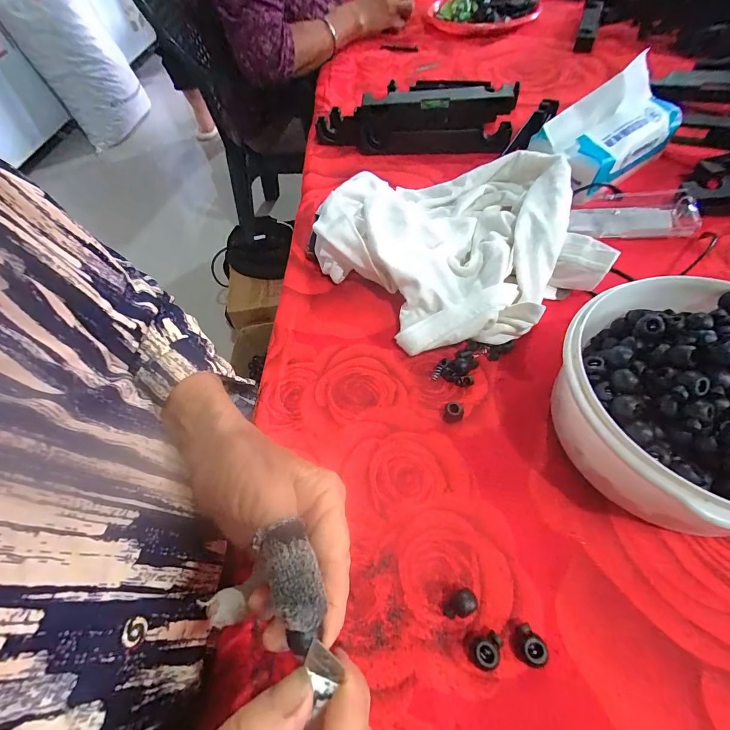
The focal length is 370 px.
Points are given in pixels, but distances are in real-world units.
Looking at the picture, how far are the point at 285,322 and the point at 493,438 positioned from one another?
215 millimetres

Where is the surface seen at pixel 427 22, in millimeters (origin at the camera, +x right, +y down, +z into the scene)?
(123, -672, 721)

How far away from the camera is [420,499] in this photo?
258 mm

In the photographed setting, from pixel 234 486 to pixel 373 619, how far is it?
121mm

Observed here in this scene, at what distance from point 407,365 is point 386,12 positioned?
0.780 metres

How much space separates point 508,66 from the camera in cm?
63.8

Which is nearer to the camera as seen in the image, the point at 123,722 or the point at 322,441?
the point at 123,722

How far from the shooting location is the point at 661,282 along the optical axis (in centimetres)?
25.0

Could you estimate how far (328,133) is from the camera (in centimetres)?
53.2

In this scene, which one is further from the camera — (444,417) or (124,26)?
(124,26)

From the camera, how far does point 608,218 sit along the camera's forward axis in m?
0.376

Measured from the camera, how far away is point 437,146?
48.6cm

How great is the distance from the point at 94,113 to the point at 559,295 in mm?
1885

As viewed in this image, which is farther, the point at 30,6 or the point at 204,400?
the point at 30,6

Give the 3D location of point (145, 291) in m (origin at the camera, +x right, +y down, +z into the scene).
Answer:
(-0.172, -0.058, 0.288)

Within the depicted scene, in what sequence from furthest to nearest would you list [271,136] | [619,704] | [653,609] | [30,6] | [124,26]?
1. [124,26]
2. [30,6]
3. [271,136]
4. [653,609]
5. [619,704]

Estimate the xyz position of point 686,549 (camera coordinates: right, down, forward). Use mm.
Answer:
(196, 113, 225)

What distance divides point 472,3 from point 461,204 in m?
0.650

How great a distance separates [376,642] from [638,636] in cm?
14.8

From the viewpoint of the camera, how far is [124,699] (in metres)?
0.163

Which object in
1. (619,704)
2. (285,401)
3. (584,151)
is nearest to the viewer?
(619,704)

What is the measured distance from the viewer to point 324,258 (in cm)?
36.4

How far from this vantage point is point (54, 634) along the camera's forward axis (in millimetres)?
141
